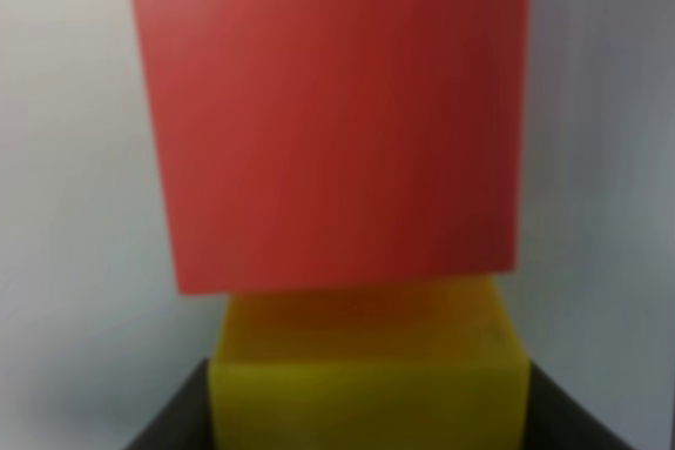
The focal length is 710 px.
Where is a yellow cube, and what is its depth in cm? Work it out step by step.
Position in the image: (370, 371)
Edges: (209, 383), (527, 383)
Apparent size = 527 - 209 = 318 px
Physical size ≈ 4.1 cm
Depth = focal length × physical size / apparent size = 710 × 4.1 / 318 = 9.2 cm
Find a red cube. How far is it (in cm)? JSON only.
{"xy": [329, 101], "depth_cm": 8.0}
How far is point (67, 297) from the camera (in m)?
0.124
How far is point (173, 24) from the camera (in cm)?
7.6
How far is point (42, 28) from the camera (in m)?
0.108
